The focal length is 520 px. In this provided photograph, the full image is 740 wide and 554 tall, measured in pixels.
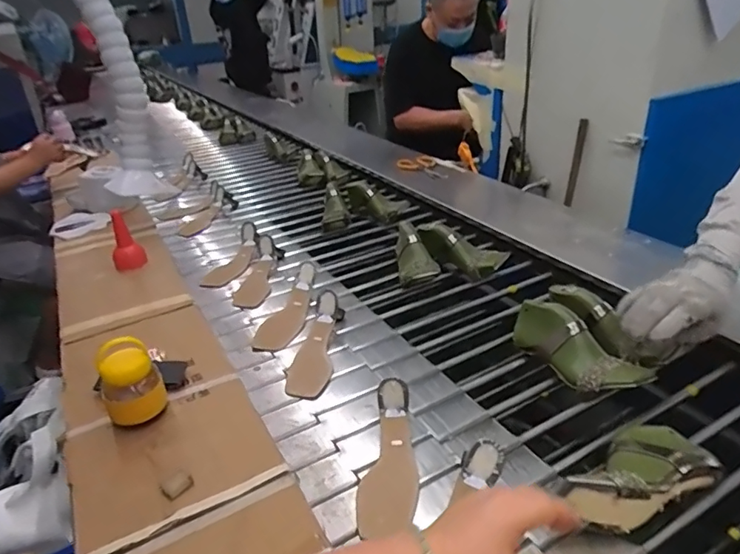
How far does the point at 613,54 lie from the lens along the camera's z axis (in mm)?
1291

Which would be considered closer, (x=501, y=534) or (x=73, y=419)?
(x=501, y=534)

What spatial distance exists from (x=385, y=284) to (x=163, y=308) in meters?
0.463

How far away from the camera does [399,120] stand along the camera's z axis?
2.040m

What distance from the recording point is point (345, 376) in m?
0.863

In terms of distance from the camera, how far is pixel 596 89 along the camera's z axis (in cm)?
134.4

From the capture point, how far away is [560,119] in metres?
1.436

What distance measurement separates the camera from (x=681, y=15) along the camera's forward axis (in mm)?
1161

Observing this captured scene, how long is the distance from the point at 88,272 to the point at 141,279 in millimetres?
109

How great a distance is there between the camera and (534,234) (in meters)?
1.325

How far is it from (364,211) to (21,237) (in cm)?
103.0

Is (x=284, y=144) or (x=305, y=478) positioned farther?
(x=284, y=144)

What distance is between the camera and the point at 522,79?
147.4cm

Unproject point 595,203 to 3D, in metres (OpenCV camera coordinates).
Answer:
(0.595, -0.195, 1.361)

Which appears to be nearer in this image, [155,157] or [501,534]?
[501,534]

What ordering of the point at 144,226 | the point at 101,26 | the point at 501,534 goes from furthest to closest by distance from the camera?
the point at 144,226 → the point at 101,26 → the point at 501,534

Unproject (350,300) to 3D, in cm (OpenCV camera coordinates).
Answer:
(-4.1, 4.9, 107.7)

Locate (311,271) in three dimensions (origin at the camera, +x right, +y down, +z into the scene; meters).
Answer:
(-0.122, -0.013, 1.078)

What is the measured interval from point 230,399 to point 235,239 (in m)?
0.663

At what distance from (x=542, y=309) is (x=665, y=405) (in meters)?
0.226

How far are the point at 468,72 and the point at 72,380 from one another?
146.3cm

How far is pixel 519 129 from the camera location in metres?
1.542

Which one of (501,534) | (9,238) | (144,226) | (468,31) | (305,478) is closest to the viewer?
(501,534)
